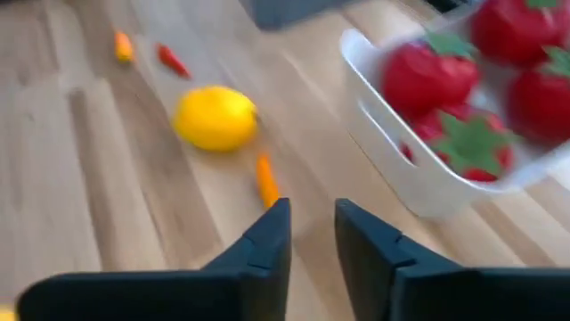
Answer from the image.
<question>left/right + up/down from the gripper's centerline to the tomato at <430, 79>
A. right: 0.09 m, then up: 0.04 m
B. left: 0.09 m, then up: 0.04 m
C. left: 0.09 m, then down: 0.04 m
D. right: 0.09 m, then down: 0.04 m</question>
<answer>A</answer>
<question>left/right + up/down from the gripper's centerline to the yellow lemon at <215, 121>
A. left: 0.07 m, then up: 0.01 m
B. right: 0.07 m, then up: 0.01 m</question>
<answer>A</answer>
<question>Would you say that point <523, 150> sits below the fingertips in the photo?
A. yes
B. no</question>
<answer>B</answer>
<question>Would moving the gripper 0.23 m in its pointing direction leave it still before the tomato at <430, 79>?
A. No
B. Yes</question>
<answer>A</answer>
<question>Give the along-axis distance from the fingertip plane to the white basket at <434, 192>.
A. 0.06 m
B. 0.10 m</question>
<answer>A</answer>
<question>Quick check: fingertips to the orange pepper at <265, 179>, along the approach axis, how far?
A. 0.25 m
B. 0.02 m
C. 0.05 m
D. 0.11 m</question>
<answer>D</answer>
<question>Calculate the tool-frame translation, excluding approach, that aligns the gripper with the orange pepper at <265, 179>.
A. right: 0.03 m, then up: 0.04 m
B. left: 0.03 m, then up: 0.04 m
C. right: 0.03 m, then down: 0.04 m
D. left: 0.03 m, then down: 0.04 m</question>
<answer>D</answer>
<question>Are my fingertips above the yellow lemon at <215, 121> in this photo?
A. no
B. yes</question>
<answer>A</answer>
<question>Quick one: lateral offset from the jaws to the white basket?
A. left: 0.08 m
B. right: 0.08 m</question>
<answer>B</answer>
